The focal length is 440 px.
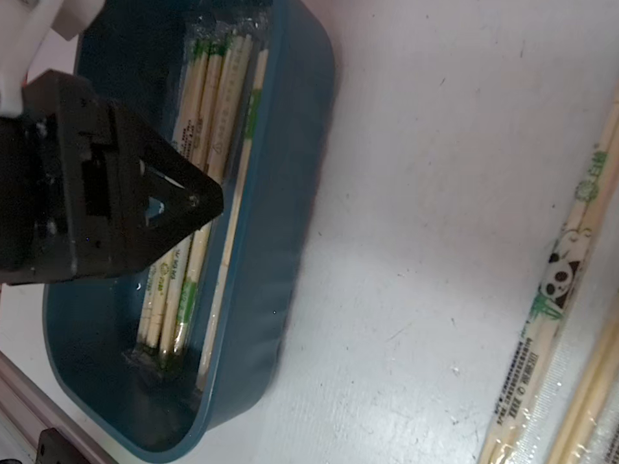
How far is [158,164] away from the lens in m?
0.206

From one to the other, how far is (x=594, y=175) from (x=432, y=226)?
6.7cm

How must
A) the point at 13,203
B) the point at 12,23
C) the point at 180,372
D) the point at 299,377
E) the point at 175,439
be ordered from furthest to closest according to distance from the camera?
the point at 180,372 > the point at 299,377 > the point at 175,439 > the point at 12,23 > the point at 13,203

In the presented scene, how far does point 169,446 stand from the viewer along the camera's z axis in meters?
0.211

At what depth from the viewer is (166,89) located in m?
0.328

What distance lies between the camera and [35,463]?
1.275 feet

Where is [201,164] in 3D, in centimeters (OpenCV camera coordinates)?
(-7.0, -4.0, 29.1)

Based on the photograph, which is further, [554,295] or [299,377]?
[299,377]

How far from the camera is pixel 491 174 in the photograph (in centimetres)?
19.2

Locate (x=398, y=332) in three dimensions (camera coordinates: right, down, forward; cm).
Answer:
(4.4, 4.7, 21.1)

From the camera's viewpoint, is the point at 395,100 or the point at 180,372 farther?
the point at 180,372

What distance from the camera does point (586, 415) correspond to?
0.160 metres

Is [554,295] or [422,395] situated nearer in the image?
[554,295]

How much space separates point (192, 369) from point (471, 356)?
182 mm

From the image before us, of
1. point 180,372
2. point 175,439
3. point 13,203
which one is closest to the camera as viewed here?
point 13,203

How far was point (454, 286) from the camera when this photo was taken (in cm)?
19.7

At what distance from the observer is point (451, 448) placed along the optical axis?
190mm

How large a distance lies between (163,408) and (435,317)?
172mm

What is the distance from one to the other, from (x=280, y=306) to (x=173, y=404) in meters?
0.095

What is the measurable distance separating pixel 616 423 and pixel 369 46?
0.638ft

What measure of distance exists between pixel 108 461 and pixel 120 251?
0.829ft

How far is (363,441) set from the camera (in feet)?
0.707

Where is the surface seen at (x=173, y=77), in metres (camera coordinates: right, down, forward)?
(-0.097, -0.101, 0.324)
